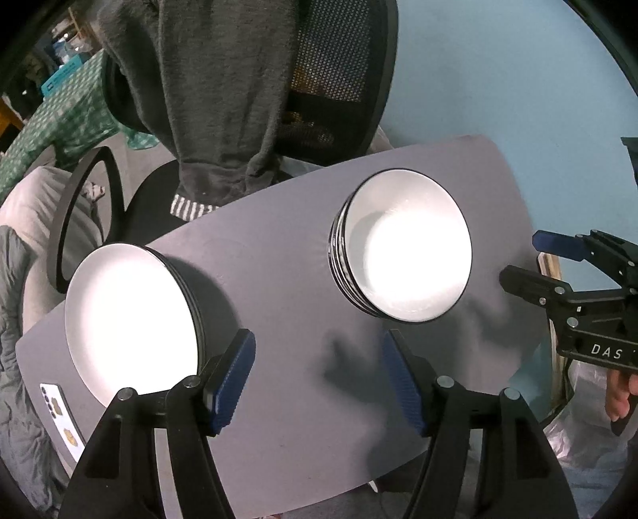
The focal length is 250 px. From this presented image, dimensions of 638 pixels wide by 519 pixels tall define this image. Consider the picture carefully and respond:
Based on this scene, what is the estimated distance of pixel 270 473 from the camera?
0.627ft

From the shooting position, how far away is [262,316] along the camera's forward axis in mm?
205

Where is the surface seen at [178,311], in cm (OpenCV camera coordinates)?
(-11.7, 3.5, 17.8)

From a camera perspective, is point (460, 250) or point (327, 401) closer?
point (460, 250)

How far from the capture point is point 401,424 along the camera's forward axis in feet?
0.706

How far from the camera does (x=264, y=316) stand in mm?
205

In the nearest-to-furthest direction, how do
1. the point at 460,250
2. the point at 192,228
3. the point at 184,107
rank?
the point at 460,250 < the point at 192,228 < the point at 184,107

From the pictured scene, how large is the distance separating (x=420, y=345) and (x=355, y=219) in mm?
143

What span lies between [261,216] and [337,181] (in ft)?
0.259

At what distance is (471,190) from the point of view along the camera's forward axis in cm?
24.8

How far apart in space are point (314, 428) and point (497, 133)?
0.485m

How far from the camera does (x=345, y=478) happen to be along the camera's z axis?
20.1 cm

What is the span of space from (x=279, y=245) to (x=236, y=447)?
0.208 meters

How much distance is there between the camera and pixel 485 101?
25.6 centimetres

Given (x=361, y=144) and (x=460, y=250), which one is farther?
(x=361, y=144)

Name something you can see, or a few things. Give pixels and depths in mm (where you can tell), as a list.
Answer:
- black mesh-backed office chair (339,80)
- white card (60,415)
- grey fleece garment (223,100): 249 mm

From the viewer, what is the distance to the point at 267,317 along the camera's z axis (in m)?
0.205

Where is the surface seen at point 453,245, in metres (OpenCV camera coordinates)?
(0.102, -0.018, 0.166)
